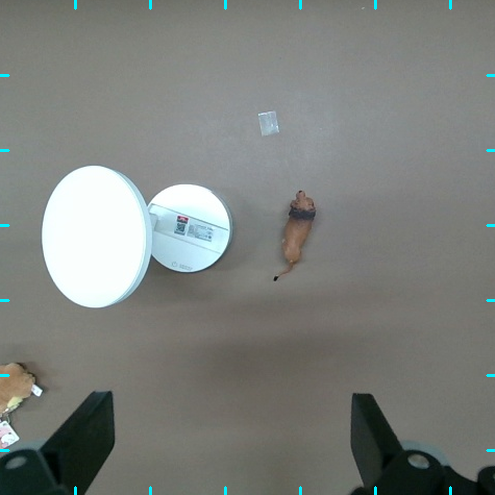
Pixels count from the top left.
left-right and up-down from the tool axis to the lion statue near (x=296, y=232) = right 6 centimeters and up 5 centimeters
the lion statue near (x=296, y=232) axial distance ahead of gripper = 37 centimeters
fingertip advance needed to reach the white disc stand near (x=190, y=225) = 38 centimeters
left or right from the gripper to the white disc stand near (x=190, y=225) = left
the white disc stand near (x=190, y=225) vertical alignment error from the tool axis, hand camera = up 6 centimeters
